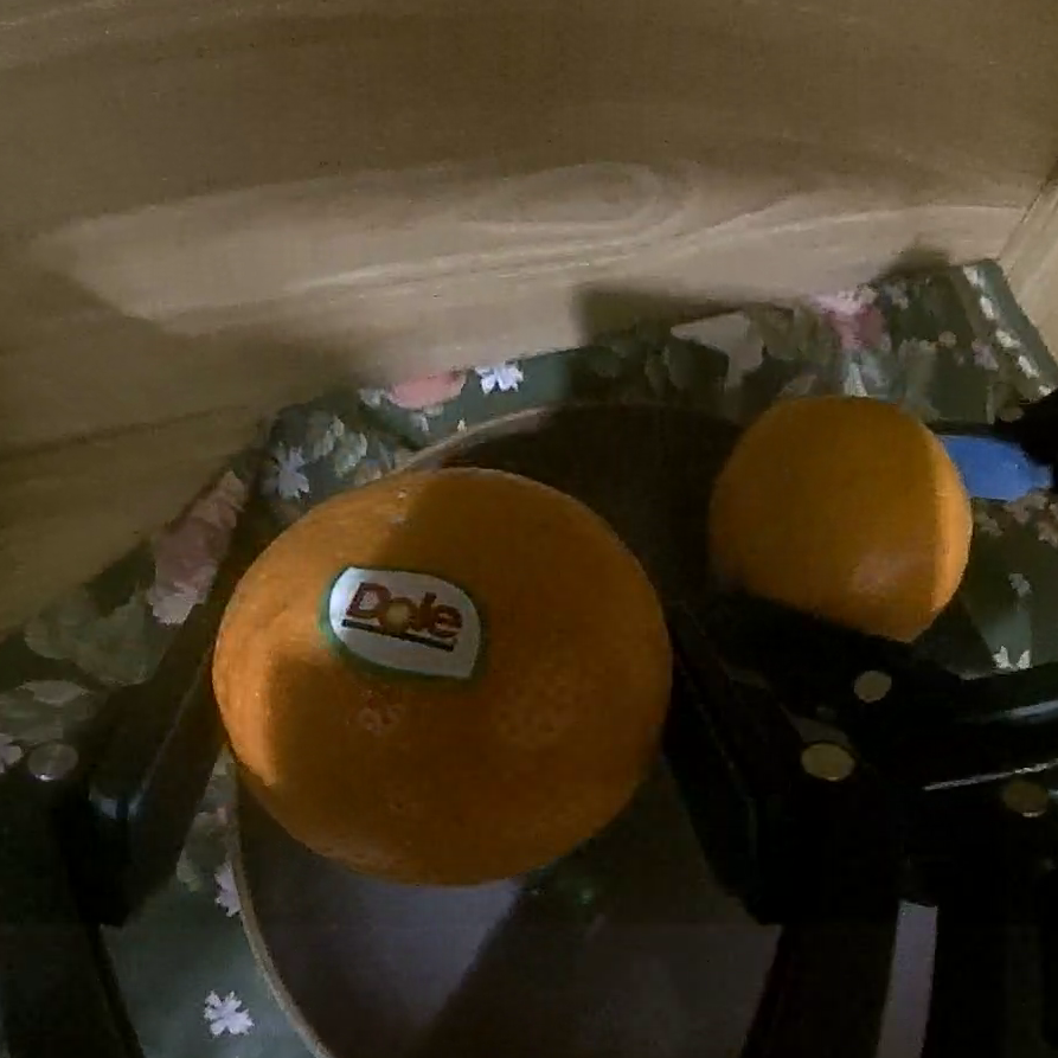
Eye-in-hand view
From one end to the other, the sticker at pixel 412,623 is roughly 1.9cm.
The estimated depth of the sticker at pixel 412,623 from the camera is 8.4cm.
